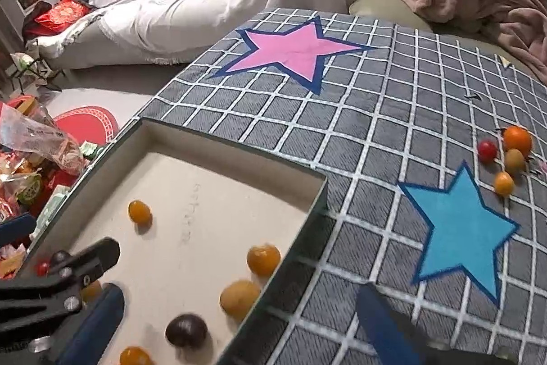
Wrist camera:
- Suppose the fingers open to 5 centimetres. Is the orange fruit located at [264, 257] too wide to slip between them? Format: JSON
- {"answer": false}
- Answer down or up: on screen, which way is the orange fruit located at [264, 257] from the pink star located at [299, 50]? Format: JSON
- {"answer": "down"}
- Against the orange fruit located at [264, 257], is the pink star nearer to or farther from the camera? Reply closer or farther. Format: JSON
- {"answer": "farther"}
